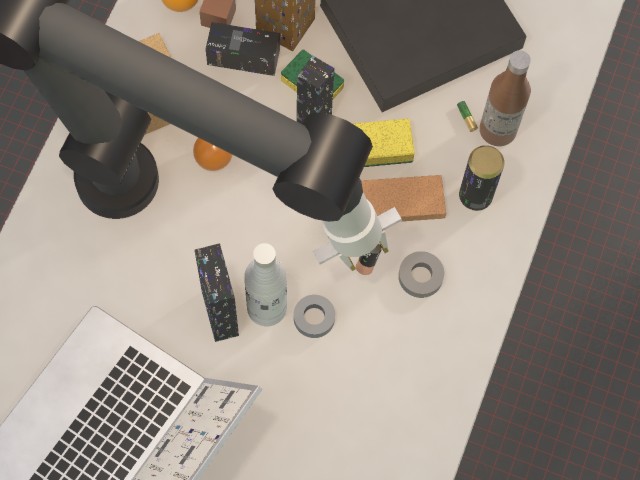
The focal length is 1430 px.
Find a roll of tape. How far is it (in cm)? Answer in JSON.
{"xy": [426, 263], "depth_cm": 215.9}
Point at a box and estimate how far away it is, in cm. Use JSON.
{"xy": [243, 48], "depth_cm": 224.3}
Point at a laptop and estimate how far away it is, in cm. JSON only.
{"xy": [118, 412], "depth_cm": 207.3}
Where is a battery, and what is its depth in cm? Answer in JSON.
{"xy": [368, 261], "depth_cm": 207.0}
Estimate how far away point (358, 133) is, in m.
1.827
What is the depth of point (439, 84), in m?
2.280
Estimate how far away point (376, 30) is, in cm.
227.4
